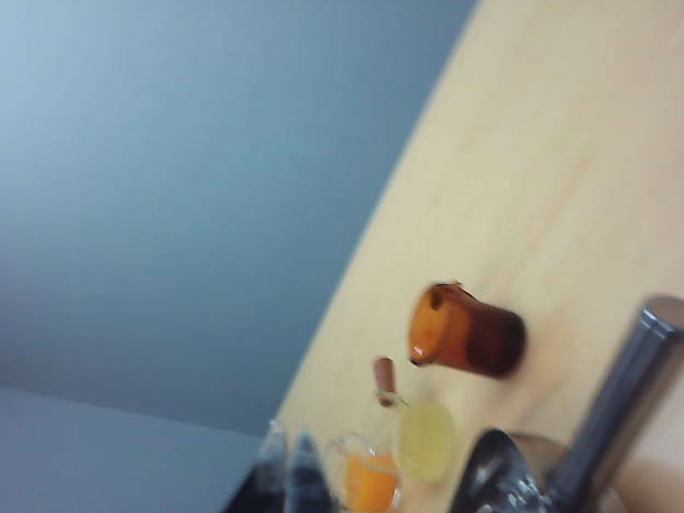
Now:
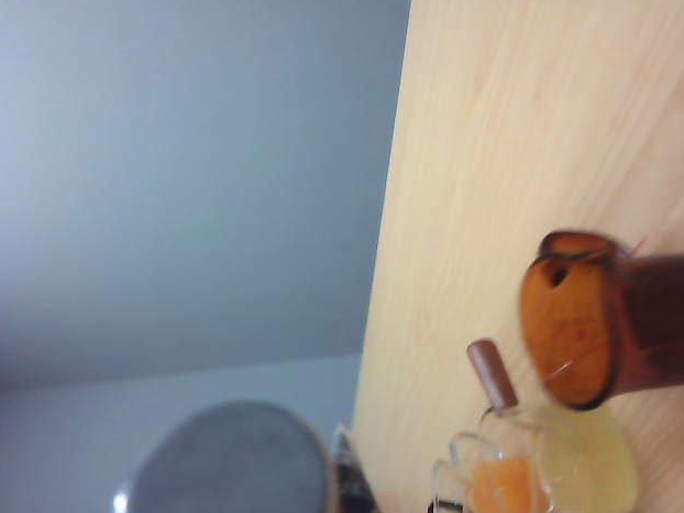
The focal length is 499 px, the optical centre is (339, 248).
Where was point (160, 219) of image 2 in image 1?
[129, 239]
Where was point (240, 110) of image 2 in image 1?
[241, 172]
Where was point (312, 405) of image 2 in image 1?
[201, 470]
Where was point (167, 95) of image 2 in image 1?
[184, 137]
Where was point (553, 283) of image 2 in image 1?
[431, 306]
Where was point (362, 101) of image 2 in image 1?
[346, 201]
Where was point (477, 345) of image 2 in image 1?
[381, 360]
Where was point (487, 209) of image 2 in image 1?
[414, 283]
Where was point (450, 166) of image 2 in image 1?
[399, 252]
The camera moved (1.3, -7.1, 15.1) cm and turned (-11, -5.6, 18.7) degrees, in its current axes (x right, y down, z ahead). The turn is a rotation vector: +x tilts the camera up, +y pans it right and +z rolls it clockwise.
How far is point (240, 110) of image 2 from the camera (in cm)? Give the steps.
Same point in image 1: (241, 172)
Lens distortion: small
Without the rotation = (241, 172) rotated by (11, 5.6, -18.7) degrees = (252, 103)
Parallax in x = 252 − 240 = 12 px
Pixels from centre = 252 − 339 = -87 px
Depth = (focal length × move right − pixels from centre × move ahead) ÷ parallax = (499 × 1.3 − (-87) × 15.1) ÷ 12 = (648.7 − (-1313.7)) ÷ 12 = 1962.4 ÷ 12 = 163.5 cm
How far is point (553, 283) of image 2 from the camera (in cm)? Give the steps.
Same point in image 1: (431, 306)
Lens distortion: small
Without the rotation = (431, 306) rotated by (11, 5.6, -18.7) degrees = (481, 170)
Parallax in y = 170 − 283 = -113 px
Pixels from centre = 170 − 248 = -78 px
Depth = (focal length × move down − pixels from centre × move ahead) ÷ parallax = (499 × (-7.1) − (-78) × 15.1) ÷ (-113) = (-3542.9 − (-1177.8)) ÷ (-113) = -2365.1 ÷ (-113) = 20.9 cm
